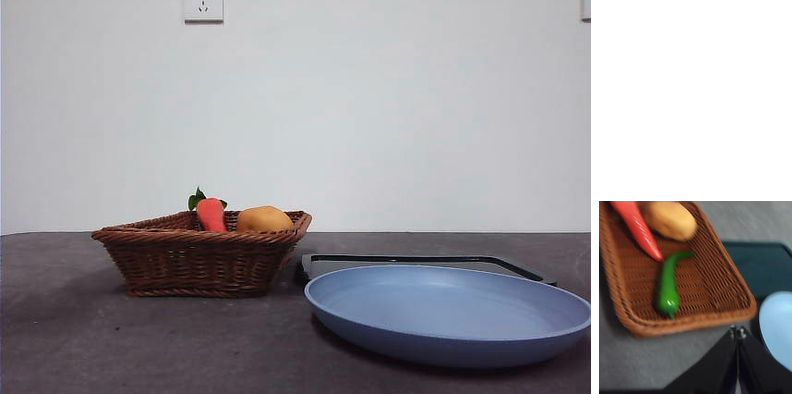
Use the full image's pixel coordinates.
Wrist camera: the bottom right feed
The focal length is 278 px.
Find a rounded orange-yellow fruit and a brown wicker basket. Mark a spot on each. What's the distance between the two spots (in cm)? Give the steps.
Rounded orange-yellow fruit: at (672, 218), depth ≈ 46.8 cm
Brown wicker basket: at (721, 294), depth ≈ 44.5 cm
Gap in the image plane ≈ 15.2 cm
Depth gap = 46.8 - 44.5 = 2.3 cm
Straight-line distance = √(gap in the image plane² + depth gap²) = √(15.2² + 2.3²) = 15.4 cm
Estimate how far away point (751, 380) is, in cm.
8.9
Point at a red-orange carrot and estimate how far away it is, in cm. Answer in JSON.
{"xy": [632, 212], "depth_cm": 43.2}
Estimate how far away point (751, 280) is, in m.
0.549
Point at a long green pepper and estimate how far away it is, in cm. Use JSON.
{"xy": [669, 288], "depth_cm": 38.5}
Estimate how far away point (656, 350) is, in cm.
36.0
